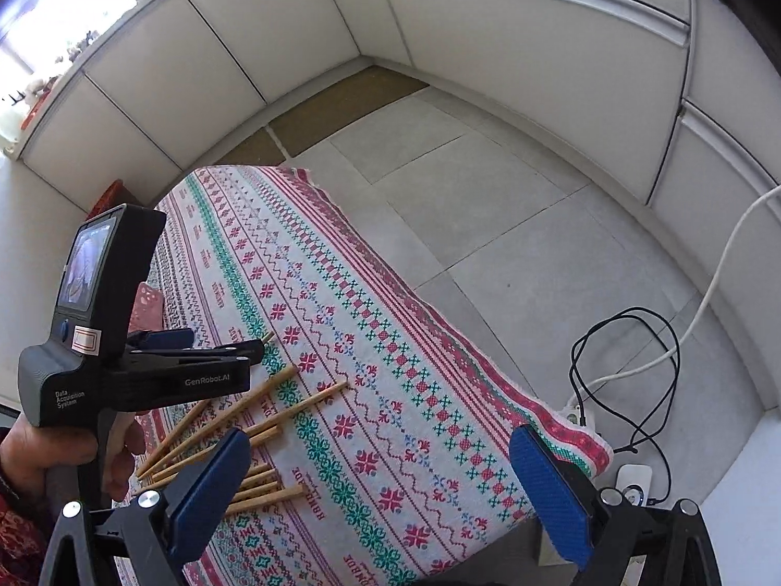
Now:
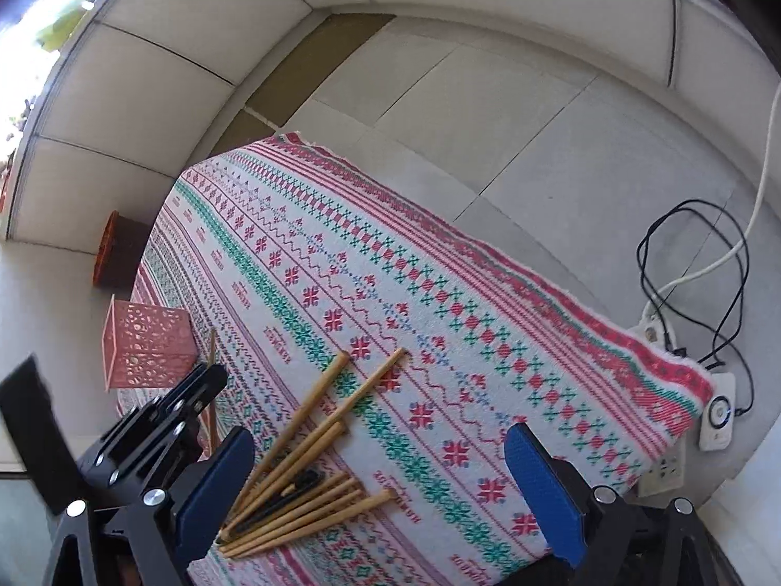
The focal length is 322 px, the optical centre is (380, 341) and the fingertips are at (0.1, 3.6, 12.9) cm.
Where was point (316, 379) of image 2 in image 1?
[263, 380]
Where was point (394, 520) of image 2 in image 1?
[301, 514]
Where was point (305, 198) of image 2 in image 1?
[297, 230]
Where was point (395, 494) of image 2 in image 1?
[307, 491]
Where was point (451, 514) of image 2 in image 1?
[352, 516]
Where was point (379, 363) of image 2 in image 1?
[320, 379]
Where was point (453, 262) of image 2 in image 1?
[400, 312]
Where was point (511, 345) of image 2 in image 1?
[428, 383]
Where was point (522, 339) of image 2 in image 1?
[438, 381]
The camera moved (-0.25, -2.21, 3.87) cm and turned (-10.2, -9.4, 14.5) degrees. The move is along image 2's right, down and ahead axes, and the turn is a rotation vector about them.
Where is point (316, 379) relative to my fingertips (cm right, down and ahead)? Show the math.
Same point in image 1: (263, 380)
Lens distortion: too large to triangulate
Depth ≈ 21.6 cm
Right of the camera = (x - centre x) · depth / focal length = (316 - 380) · 21.6 / 322 = -4.3 cm
Down from the camera = (y - centre y) · depth / focal length = (379 - 341) · 21.6 / 322 = 2.5 cm
Offset = (right, down, depth) - fingertips = (-4.3, 2.5, 21.6) - (0.1, 3.6, 12.9) = (-4.4, -1.1, 8.7) cm
Between the fingers? no
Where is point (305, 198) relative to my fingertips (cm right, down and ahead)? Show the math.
Same point in image 1: (297, 230)
Lens distortion: too large to triangulate
Depth ≈ 23.8 cm
Right of the camera ≈ -6.0 cm
Down from the camera ≈ -11.6 cm
Offset = (right, down, depth) - fingertips = (-6.0, -11.6, 23.8) - (0.1, 3.6, 12.9) = (-6.1, -15.2, 10.9) cm
Between the fingers? no
